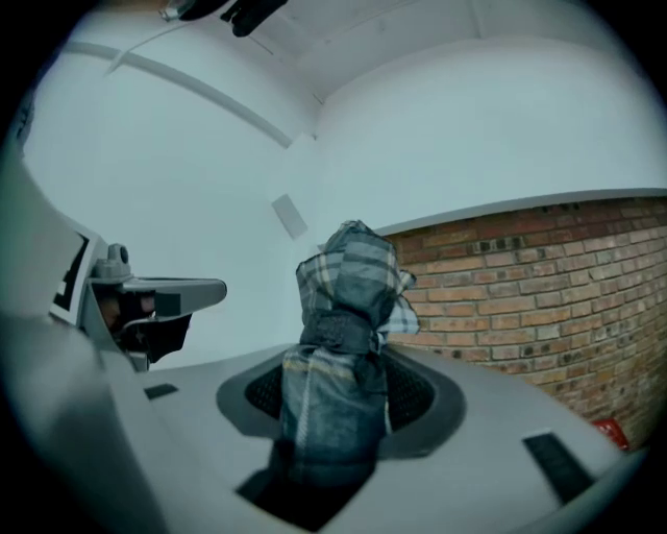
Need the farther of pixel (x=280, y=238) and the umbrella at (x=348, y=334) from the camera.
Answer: Pixel (x=280, y=238)
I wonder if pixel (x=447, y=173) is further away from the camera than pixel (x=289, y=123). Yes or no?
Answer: No
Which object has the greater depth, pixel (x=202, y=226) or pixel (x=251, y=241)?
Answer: Pixel (x=251, y=241)
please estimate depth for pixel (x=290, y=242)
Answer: Around 884 millimetres
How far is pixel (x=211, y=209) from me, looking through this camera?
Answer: Around 545 millimetres
